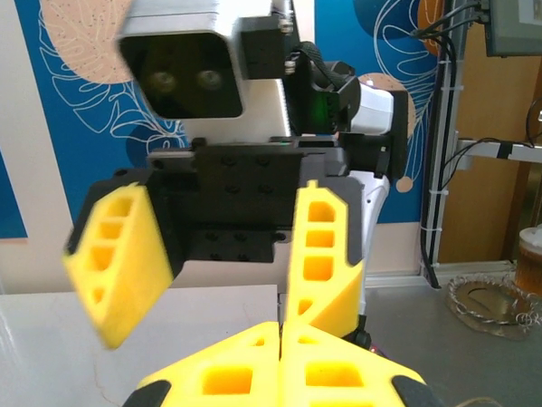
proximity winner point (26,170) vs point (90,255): point (90,255)
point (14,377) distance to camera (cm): 58.4
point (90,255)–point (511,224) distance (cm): 114.9
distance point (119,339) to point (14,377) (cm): 62.9
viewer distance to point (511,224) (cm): 99.9
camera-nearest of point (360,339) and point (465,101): point (360,339)
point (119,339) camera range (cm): 13.3
